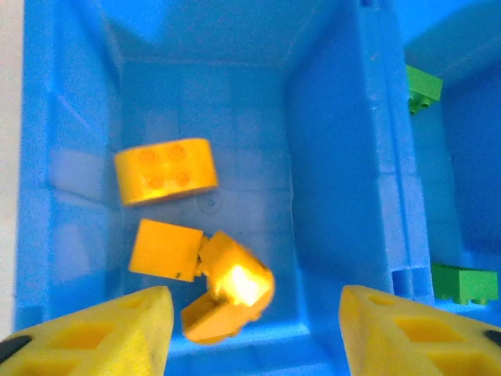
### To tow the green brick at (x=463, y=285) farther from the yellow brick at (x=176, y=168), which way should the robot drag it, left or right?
right

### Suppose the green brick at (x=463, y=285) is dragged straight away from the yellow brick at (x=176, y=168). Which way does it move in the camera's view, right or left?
right

